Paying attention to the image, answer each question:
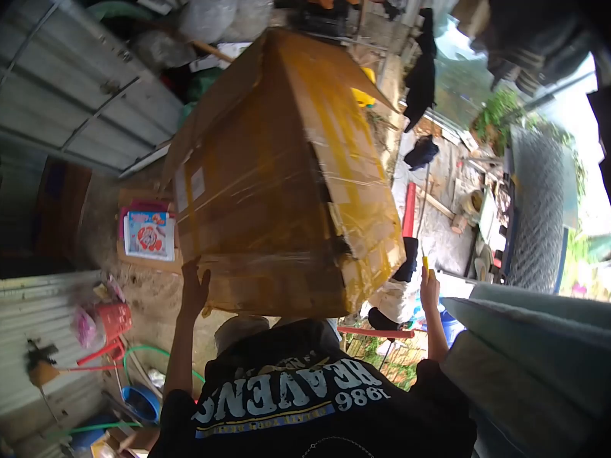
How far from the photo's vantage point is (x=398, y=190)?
64.46 inches

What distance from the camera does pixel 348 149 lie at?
47.4cm

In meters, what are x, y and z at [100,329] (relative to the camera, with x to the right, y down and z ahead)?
(-1.262, 0.627, 0.929)

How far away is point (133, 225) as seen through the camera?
1.27 meters

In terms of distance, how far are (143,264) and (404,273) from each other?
160.3cm

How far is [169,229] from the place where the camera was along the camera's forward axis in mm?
1269

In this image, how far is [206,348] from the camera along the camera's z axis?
137.6cm

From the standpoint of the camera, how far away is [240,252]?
1.600 feet

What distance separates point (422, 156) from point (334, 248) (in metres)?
0.75

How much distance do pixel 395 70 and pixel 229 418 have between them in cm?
216.0

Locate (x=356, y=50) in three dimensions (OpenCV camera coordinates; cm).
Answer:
(40.6, -132.1, 134.5)

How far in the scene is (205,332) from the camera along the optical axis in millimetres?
1370

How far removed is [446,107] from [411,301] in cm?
220.7

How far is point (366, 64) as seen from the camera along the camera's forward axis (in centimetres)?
132.2

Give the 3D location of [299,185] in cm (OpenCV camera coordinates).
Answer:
(-0.9, -6.9, 37.0)

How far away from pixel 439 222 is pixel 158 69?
7.142ft

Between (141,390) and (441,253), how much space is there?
8.931 ft

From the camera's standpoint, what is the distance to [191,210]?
646 mm
